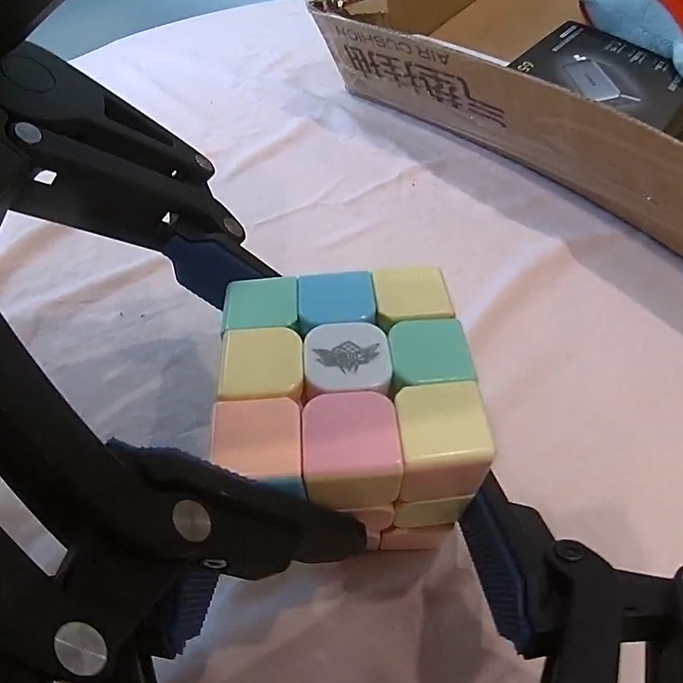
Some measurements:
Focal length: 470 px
Ignore everything else; how wide is the pastel puzzle cube at (349, 400)?
A. 0.9 centimeters
B. 1.6 centimeters
C. 5.5 centimeters
D. 3.0 centimeters
C

Which is more close to camera, the blue plush toy or the pastel puzzle cube at (349, 400)?
A. the blue plush toy
B. the pastel puzzle cube
B

